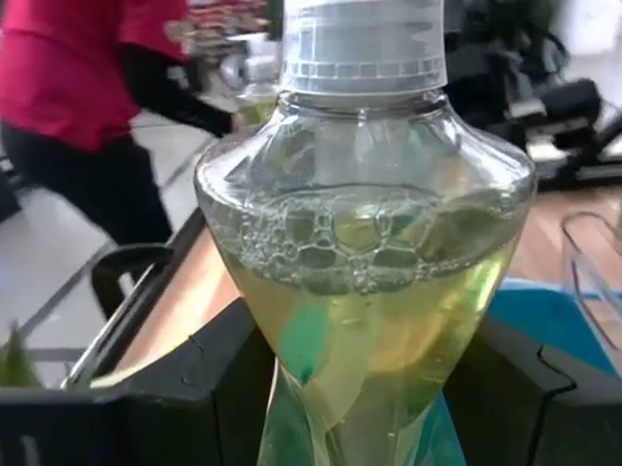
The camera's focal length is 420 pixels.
Order the point at (473, 95) and the point at (502, 316) by distance to the camera: which is closest? Answer: point at (502, 316)
Order the point at (568, 124) and the point at (375, 123) by distance to the camera: which is closest? Answer: point at (375, 123)
Order the point at (551, 113) and the point at (11, 259) by distance to the camera: which is closest? Answer: point at (551, 113)
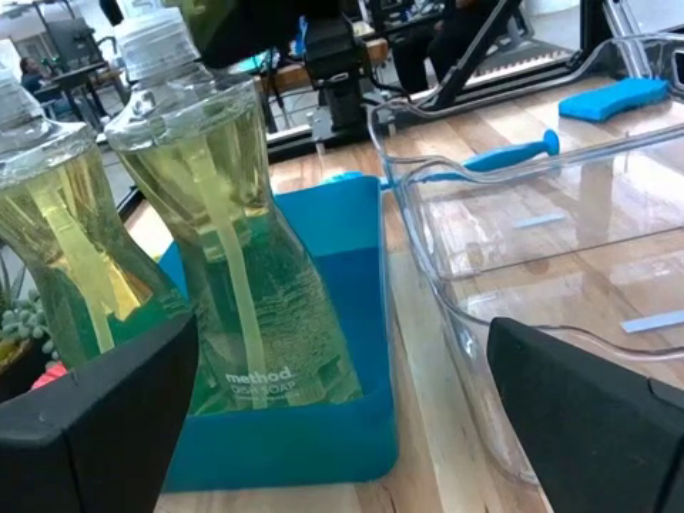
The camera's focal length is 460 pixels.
Order the point at (204, 268) and the point at (120, 352) by distance to the camera: which is closest? Answer: point at (120, 352)
Order the point at (170, 285) and the point at (557, 374) by distance to the camera: which is closest? Answer: point at (557, 374)
Order the point at (527, 107) and the point at (406, 255) by distance to the camera: which is closest? Answer: point at (406, 255)
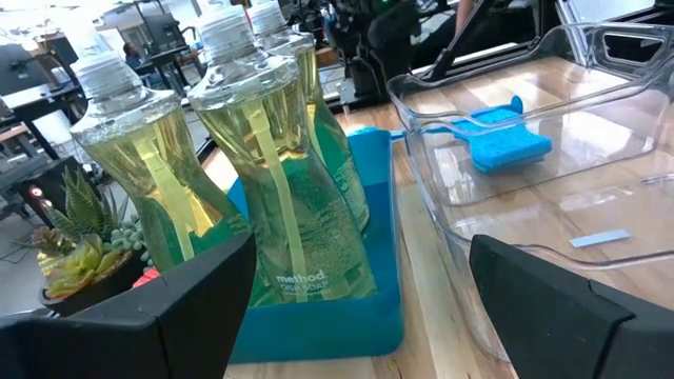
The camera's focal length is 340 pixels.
Order the point at (7, 242) and the point at (517, 274) by distance to the camera: which is closest? Answer: point at (517, 274)
Order the point at (88, 152) and the point at (374, 345) by distance to the camera: which is closest? Answer: point at (88, 152)
Order the point at (113, 235) and the point at (289, 163) by distance to the camera: which is closest? Answer: point at (289, 163)
